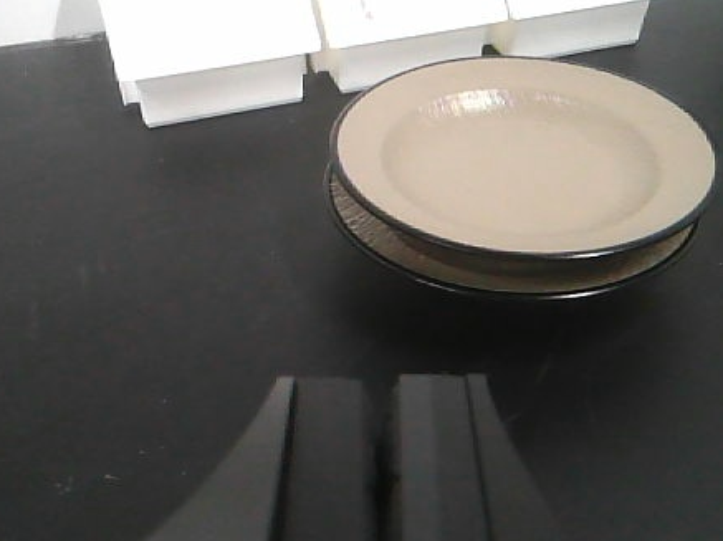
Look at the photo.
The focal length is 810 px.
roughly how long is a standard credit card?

About 8.6 cm

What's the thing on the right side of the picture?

It's a stack of two beige plates with dark rims.

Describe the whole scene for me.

Two beige plates with dark rims are stacked on a black surface, toward the right. Three white box-like objects sit in a row along the back. Dark gripper fingers reach in from the bottom of the frame.

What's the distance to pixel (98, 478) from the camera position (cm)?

40.2

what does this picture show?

A wrist or gripper camera view of two stacked plates on a black surface, with white box-like objects behind them.

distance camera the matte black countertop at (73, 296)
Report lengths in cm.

50.5

